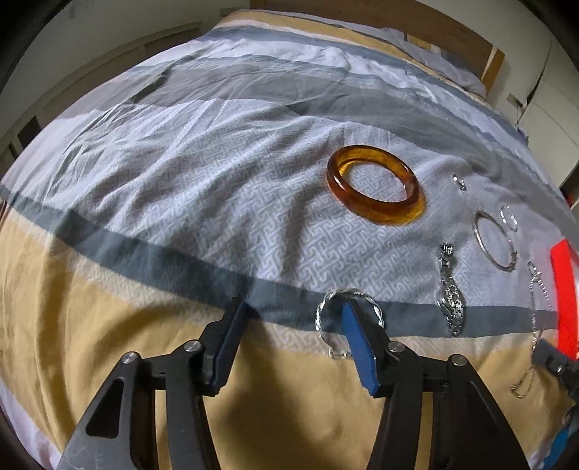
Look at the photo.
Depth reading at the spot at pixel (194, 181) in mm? 135 mm
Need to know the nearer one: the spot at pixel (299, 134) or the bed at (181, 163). the bed at (181, 163)
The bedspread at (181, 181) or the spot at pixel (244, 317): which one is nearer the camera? the spot at pixel (244, 317)
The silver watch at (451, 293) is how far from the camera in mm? 122 mm
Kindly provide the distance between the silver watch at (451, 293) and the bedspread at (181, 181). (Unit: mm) 199 mm
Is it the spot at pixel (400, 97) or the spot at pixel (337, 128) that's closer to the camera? the spot at pixel (337, 128)
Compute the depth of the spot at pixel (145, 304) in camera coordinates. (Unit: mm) 95 mm
